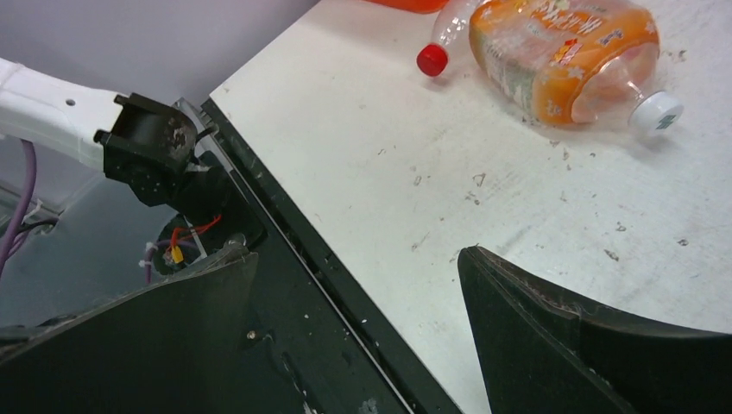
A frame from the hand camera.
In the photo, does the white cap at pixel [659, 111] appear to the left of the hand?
No
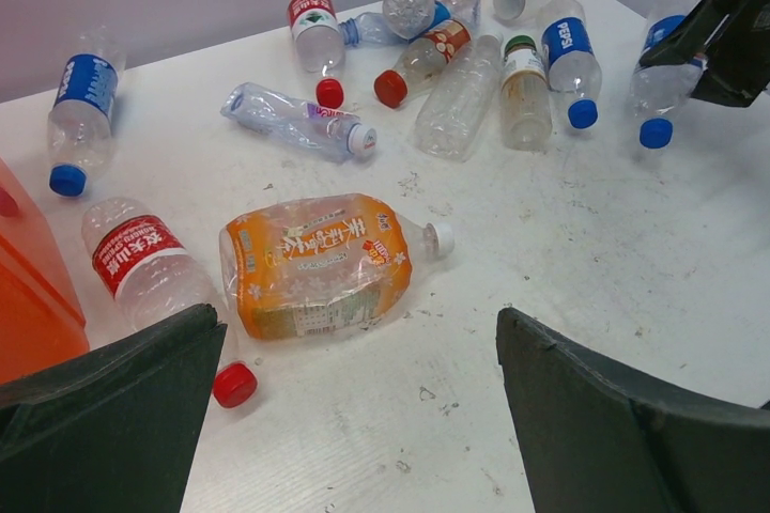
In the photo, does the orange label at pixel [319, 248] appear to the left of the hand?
Yes
